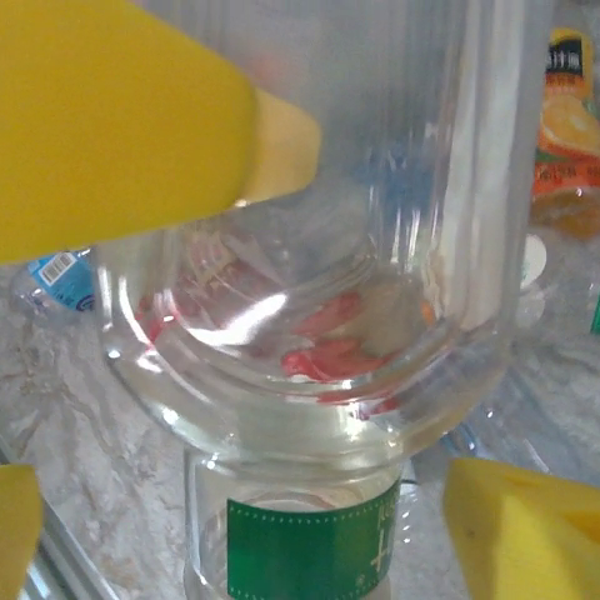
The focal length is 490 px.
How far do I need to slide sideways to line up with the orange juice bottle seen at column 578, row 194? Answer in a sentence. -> Measured sideways from the fingers, the position of the orange juice bottle seen at column 578, row 194 is 18.5 cm right.
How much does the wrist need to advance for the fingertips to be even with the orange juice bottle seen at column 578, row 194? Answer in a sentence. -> Along the gripper's pointing direction, the orange juice bottle seen at column 578, row 194 lies ahead of the fingertips by 19.2 cm.
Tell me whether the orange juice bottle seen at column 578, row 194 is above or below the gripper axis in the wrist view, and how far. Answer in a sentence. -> The vertical component of the orange juice bottle seen at column 578, row 194's offset from the gripper axis, in the wrist image, is 1.2 cm up.
